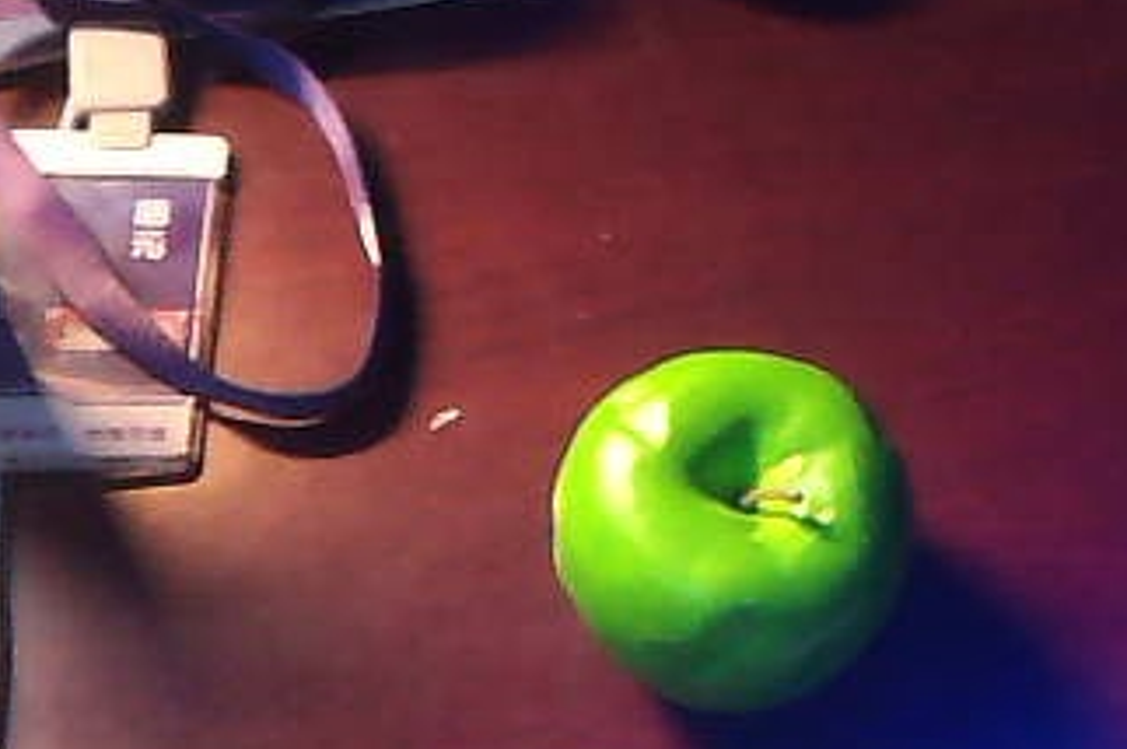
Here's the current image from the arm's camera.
How wide is the apple, so I know how far to open the claw (mm)? Digits only.
77
